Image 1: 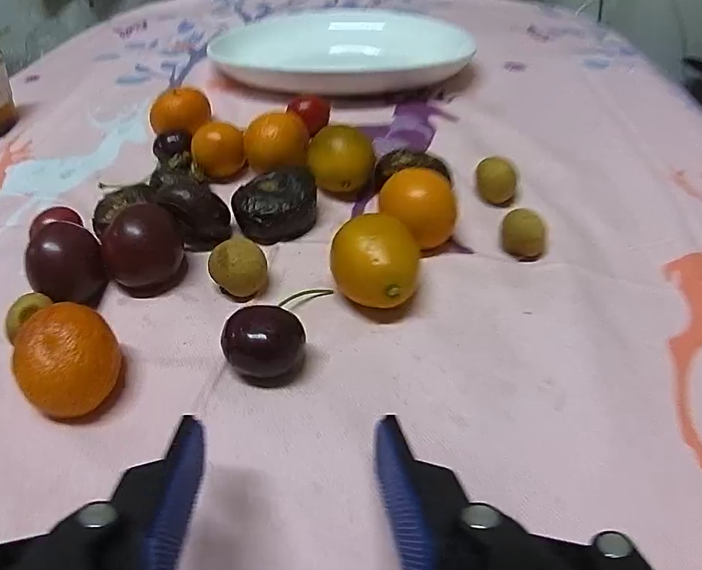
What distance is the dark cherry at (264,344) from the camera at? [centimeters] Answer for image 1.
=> The distance from the camera to the dark cherry at (264,344) is 15.4 cm.
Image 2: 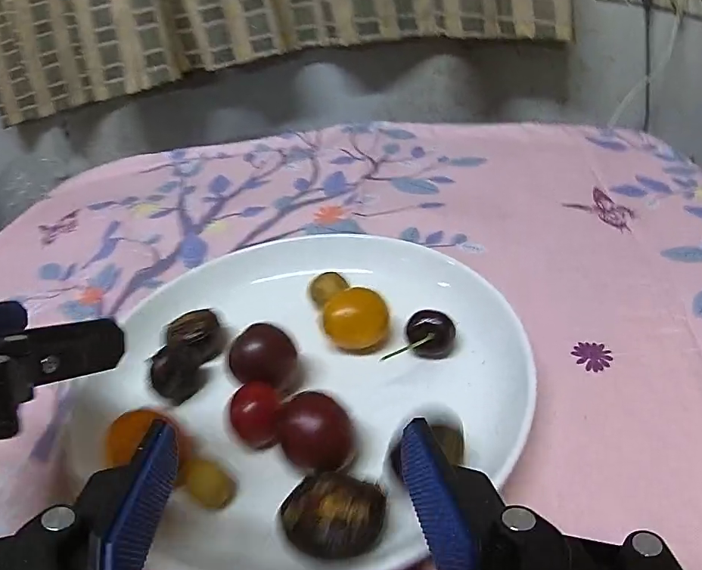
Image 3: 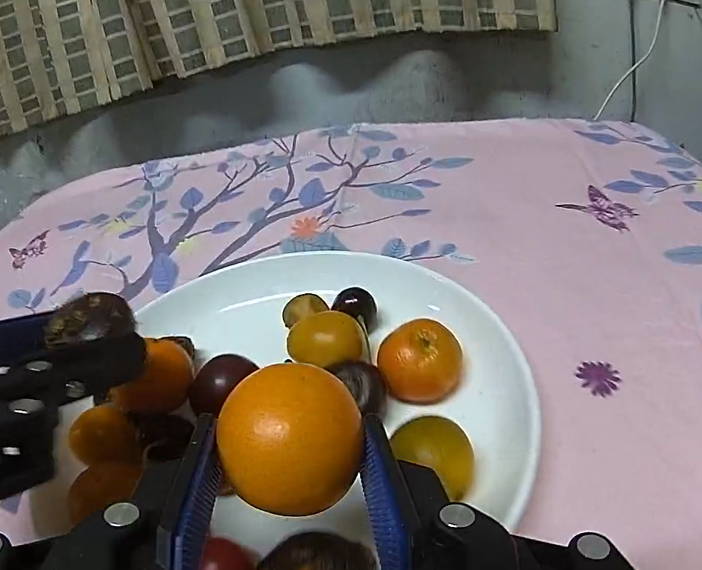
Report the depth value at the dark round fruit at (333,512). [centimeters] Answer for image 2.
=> The z-distance from the camera to the dark round fruit at (333,512) is 16.5 cm.
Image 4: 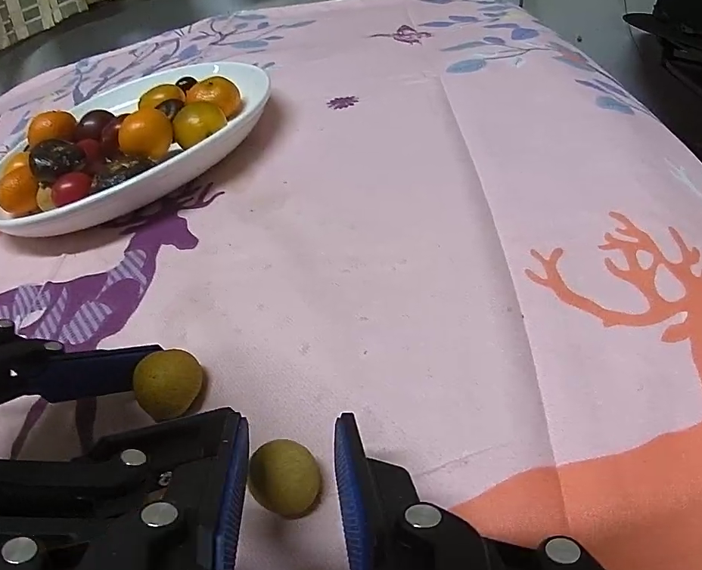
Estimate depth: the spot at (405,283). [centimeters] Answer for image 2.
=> The depth of the spot at (405,283) is 31.1 cm.
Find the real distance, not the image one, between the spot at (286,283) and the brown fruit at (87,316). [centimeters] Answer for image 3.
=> The actual distance between the spot at (286,283) and the brown fruit at (87,316) is close to 16.7 cm.
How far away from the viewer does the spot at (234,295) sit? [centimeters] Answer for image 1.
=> The spot at (234,295) sits 19.5 cm from the camera.
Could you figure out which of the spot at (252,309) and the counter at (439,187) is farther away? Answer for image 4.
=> In terms of distance to the camera, between the spot at (252,309) and the counter at (439,187) the larger belongs to the counter at (439,187).
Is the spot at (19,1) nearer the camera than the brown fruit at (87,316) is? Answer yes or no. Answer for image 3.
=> No.
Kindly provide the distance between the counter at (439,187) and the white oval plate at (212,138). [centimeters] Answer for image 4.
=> From the counter at (439,187) to the white oval plate at (212,138) it is 13.2 cm.
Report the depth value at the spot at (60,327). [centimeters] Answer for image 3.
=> The range from the camera to the spot at (60,327) is 14.8 cm.
